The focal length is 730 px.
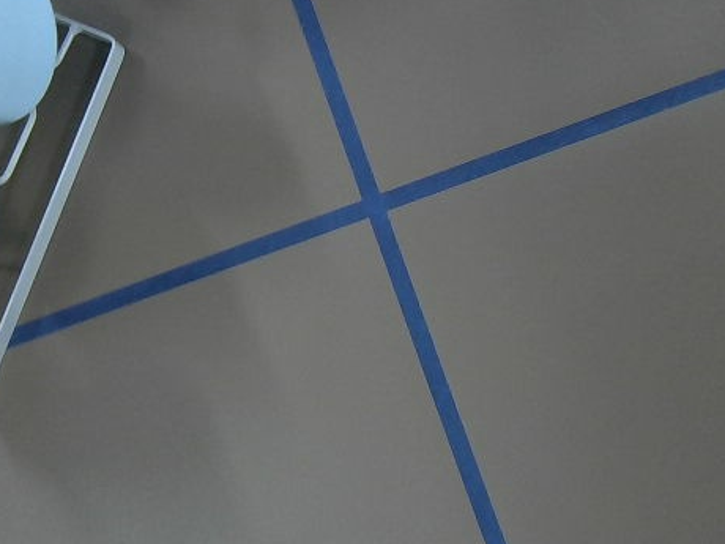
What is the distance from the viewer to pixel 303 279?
40.0 cm

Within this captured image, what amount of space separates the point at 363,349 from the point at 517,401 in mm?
87

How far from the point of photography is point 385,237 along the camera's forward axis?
39.8cm

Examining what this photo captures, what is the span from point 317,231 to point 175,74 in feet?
0.39

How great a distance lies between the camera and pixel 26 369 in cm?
40.4

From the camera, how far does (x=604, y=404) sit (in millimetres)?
388

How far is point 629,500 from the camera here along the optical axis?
38.4 centimetres

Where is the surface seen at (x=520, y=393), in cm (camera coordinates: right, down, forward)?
(8.4, 6.4, 39.0)

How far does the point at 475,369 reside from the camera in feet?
1.29

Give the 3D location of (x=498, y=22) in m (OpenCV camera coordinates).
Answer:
(0.075, -0.138, 0.402)

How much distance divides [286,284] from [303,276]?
10 millimetres

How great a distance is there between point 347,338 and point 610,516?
166 millimetres

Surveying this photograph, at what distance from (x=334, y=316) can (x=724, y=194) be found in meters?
0.22

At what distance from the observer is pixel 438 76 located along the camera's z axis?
402 mm

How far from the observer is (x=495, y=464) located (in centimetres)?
38.9

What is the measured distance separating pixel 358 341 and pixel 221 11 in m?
0.20

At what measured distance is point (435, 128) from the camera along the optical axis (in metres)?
0.40

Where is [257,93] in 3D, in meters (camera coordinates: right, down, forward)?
(-0.059, -0.100, 0.407)
